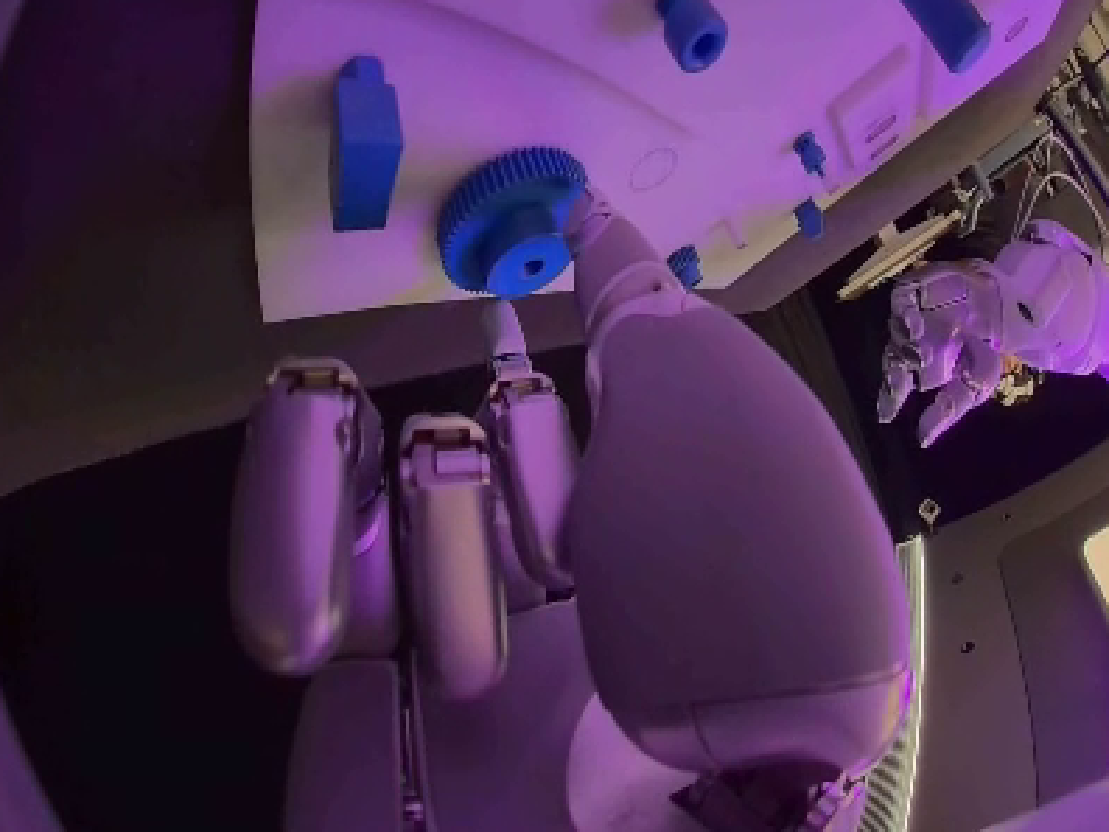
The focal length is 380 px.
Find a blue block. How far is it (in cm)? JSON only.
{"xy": [365, 141], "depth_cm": 5.7}
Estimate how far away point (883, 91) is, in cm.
14.6
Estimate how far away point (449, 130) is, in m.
0.091
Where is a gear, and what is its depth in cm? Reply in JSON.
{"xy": [513, 225], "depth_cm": 11.8}
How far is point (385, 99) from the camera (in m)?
0.061
